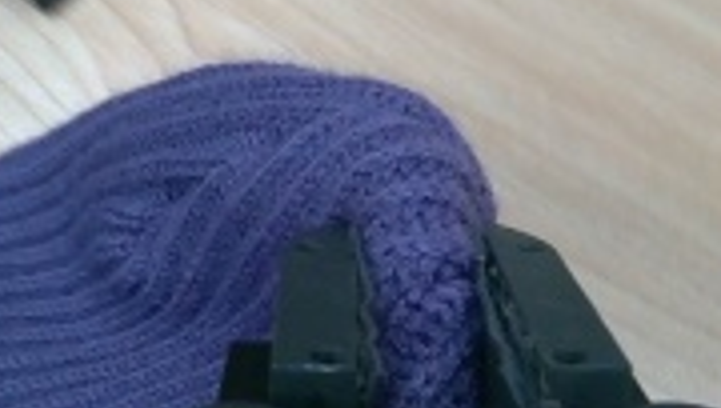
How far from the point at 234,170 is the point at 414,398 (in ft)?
0.237

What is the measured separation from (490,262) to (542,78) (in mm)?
135

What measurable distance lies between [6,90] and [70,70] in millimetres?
18

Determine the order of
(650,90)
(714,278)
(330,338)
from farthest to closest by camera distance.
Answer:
(650,90)
(714,278)
(330,338)

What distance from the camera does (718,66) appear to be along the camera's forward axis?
0.225 metres

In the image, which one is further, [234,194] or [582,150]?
[582,150]

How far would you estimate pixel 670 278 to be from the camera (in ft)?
0.653

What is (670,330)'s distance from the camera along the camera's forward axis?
0.634ft

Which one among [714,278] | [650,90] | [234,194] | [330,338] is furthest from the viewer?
[650,90]

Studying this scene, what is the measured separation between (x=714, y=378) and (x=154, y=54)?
0.528 ft

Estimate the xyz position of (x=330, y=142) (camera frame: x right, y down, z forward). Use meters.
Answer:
(-0.005, -0.010, 0.137)

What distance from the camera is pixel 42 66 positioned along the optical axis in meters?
0.236

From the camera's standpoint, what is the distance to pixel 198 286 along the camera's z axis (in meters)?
0.158

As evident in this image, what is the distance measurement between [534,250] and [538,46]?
0.465ft

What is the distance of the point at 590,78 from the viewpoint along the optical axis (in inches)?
8.86

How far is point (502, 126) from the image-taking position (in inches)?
8.66

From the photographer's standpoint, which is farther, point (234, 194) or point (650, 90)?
point (650, 90)

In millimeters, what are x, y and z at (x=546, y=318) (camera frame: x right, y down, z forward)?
(18, 11, 84)

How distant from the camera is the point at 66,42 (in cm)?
23.9

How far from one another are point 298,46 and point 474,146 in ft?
0.183

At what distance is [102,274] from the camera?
0.565 ft

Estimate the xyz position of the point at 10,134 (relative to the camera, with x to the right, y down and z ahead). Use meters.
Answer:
(-0.092, -0.018, 0.226)
